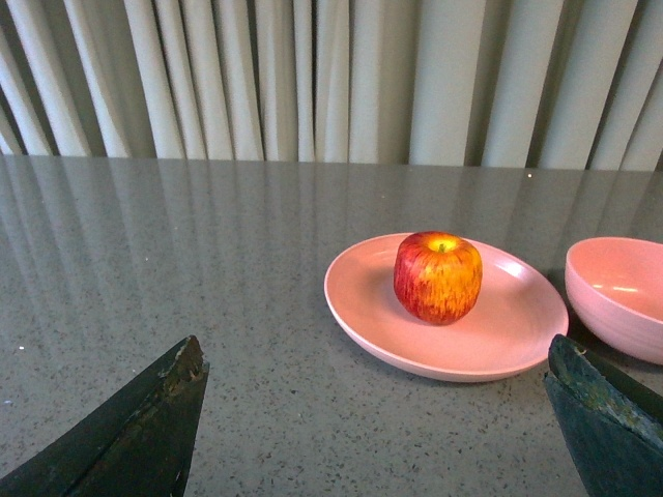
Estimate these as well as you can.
[INFO] more distant: pixel (109, 402) or pixel (91, 334): pixel (91, 334)
[INFO] pixel (94, 280)/pixel (308, 360) closer to camera: pixel (308, 360)
[INFO] pixel (91, 334) / pixel (109, 402) distance (inches): 11.8
[INFO] nearer of pixel (534, 345) and pixel (164, 82): pixel (534, 345)
